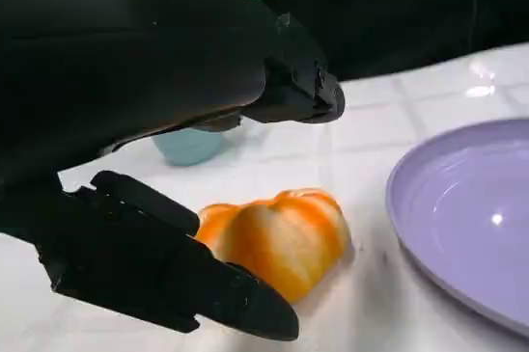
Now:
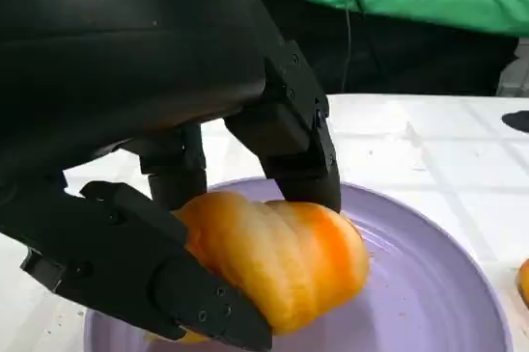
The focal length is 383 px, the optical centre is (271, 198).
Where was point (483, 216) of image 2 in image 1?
out of view
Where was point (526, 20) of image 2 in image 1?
out of view
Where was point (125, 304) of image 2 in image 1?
on the gripper
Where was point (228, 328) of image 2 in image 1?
on the gripper
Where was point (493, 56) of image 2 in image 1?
out of view
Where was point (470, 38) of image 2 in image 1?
out of view
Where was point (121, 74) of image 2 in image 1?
on the gripper
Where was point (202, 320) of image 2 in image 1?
on the gripper
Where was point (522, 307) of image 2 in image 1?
out of view
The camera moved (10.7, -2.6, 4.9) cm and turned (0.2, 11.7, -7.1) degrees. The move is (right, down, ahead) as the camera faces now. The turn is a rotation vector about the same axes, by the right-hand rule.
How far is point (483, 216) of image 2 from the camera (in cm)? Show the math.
In image 1: out of view, so can't triangulate
Depth by eye ≈ 28.5 cm
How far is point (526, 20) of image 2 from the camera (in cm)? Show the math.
In image 1: out of view, so can't triangulate
Depth by eye ≈ 58.7 cm
